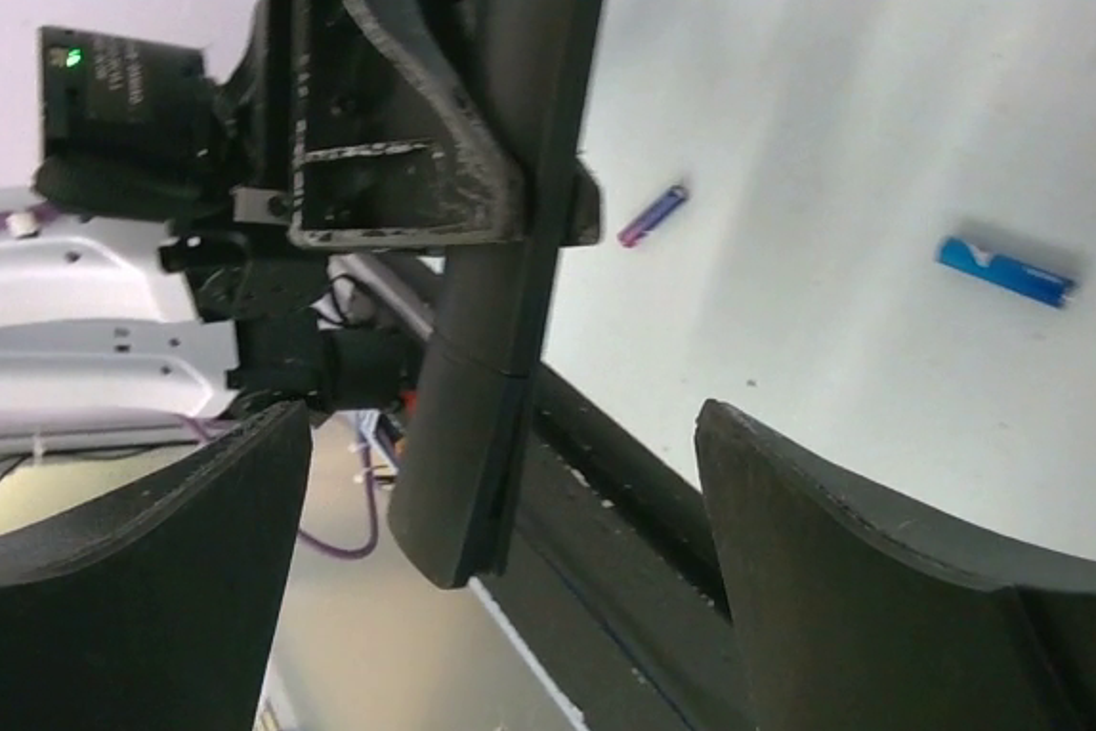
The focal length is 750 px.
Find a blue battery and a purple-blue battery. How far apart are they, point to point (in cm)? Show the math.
Blue battery: pixel (999, 270), depth ≈ 25.3 cm
Purple-blue battery: pixel (650, 218), depth ≈ 38.1 cm
Gap across the image ≈ 10.2 cm
Depth gap = 38.1 - 25.3 = 12.8 cm
Straight-line distance = √(gap across the image² + depth gap²) = √(10.2² + 12.8²) = 16.4 cm
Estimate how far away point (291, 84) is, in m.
0.213
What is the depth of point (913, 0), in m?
0.285
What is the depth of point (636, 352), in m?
0.399
